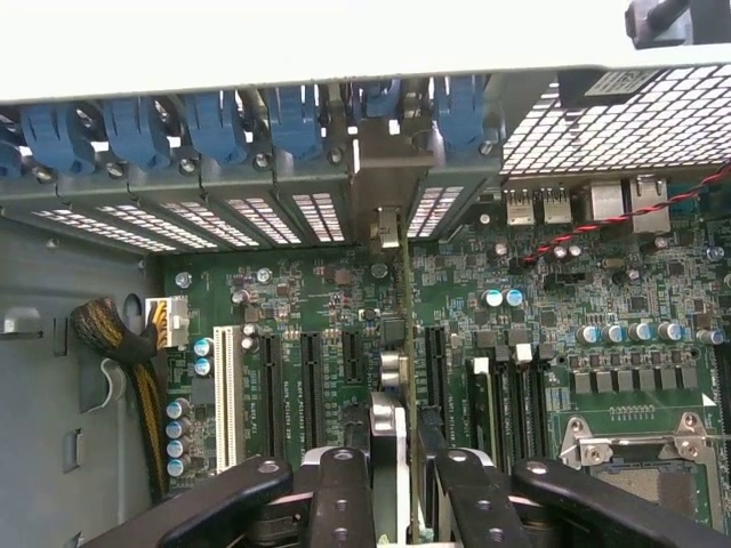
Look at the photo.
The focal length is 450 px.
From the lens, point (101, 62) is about 8.2cm away.
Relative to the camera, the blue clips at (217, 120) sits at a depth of 10.8cm.
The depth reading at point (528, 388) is 21.8cm.
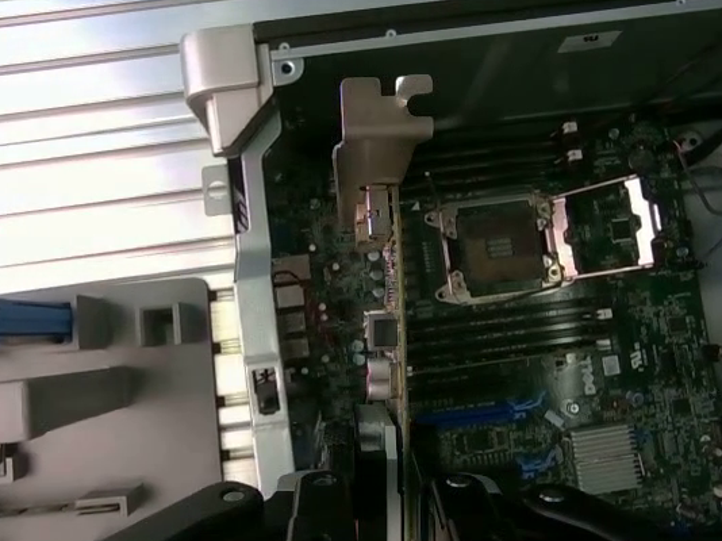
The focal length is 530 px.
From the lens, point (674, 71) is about 34.0cm away.
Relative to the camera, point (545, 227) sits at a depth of 38.7cm.
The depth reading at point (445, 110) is 36.4cm.
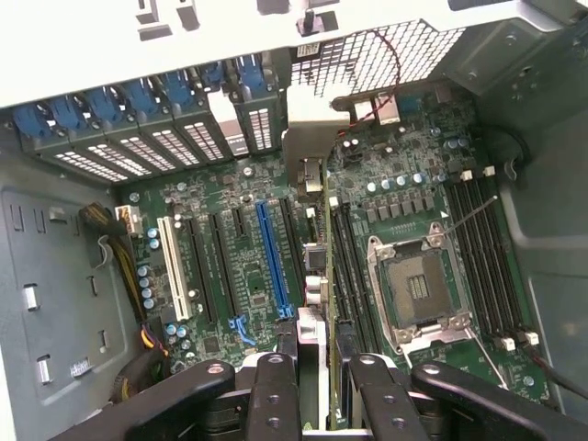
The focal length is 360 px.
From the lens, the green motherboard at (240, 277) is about 30.5cm away.
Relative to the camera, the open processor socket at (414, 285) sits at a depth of 30.6cm.
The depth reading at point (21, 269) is 18.4cm.
